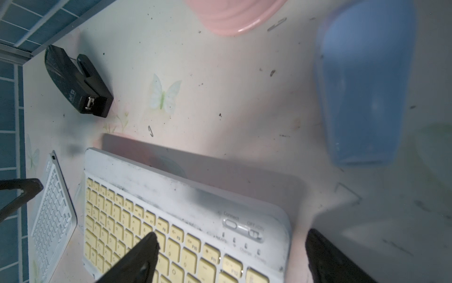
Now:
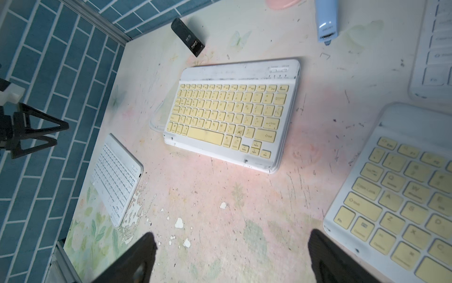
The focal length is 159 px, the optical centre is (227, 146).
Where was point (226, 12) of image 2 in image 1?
[134, 28]
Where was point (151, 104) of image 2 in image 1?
[68, 184]
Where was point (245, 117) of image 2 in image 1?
out of view
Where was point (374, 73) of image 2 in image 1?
out of view
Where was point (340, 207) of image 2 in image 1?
out of view
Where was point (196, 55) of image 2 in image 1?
[104, 115]
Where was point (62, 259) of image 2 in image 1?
out of view
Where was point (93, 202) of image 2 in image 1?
out of view
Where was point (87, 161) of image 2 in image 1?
[27, 236]
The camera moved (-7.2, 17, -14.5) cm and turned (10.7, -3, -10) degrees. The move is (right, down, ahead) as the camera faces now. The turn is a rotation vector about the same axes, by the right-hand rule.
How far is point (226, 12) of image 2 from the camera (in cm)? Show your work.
Same point in image 1: (134, 28)
Lens distortion: small, but non-square pixels can throw off triangulation
Depth: about 34.7 cm
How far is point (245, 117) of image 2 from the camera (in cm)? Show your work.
Same point in image 1: out of view, so can't triangulate
Depth: about 24.5 cm
